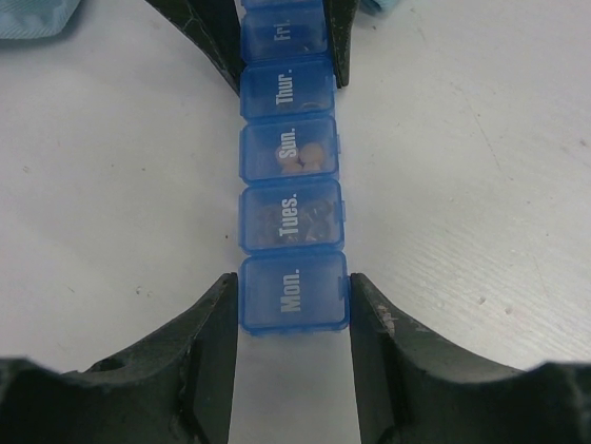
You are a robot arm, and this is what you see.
what is distance between pixel [210, 240] and the blue organiser strip near [290, 177]
47 millimeters
what is distance between pixel [178, 233] and pixel [12, 55]
149 millimeters
what is distance between pixel [410, 14] and pixel [373, 94]
48 millimeters
what is distance between pixel [372, 170] and pixel [194, 38]
89 millimeters
Find the depth of pixel [12, 55].
228 millimeters
Tell me the distance from the camera to the blue organiser strip near [290, 177].
163 millimeters
Please tell me the depth of pixel [210, 240] as seen from the camera.
181 millimeters
